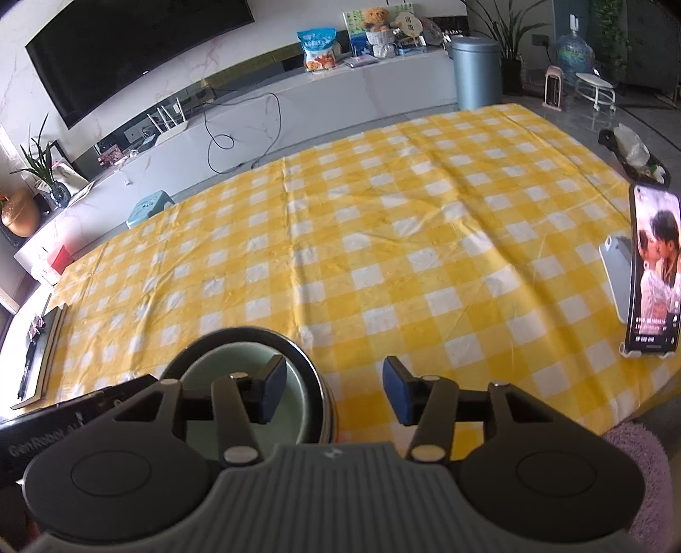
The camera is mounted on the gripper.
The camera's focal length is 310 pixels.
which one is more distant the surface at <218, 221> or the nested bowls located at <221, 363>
surface at <218, 221>
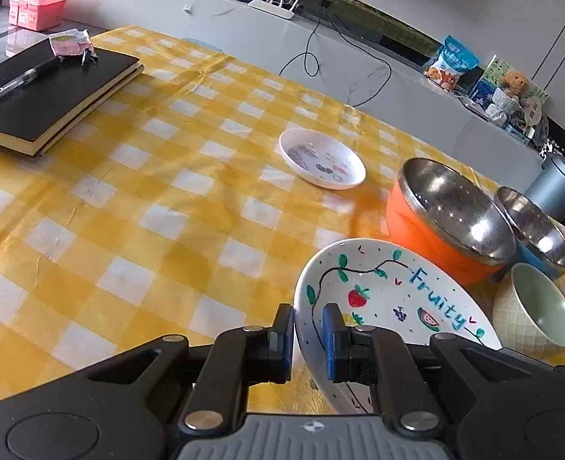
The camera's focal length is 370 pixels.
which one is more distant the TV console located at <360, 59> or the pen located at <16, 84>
TV console
